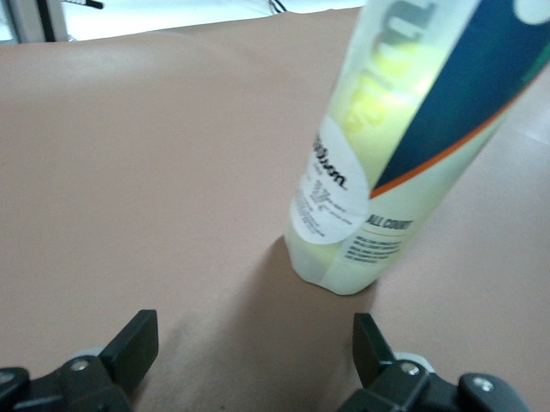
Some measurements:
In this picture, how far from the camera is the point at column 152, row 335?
Estimated at 0.144 m.
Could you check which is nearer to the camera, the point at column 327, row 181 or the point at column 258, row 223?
The point at column 327, row 181, it seems.
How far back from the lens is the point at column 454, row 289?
About 0.236 m.
